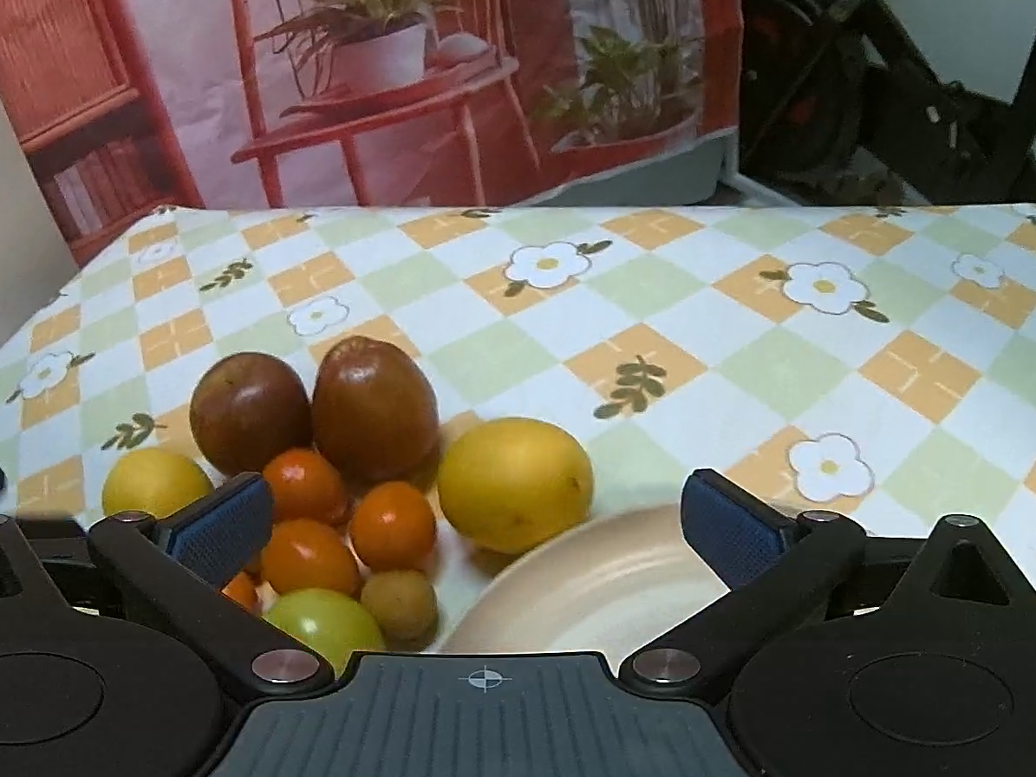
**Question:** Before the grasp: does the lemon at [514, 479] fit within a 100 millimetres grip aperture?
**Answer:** Yep

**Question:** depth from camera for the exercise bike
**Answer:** It's 1053 millimetres away.

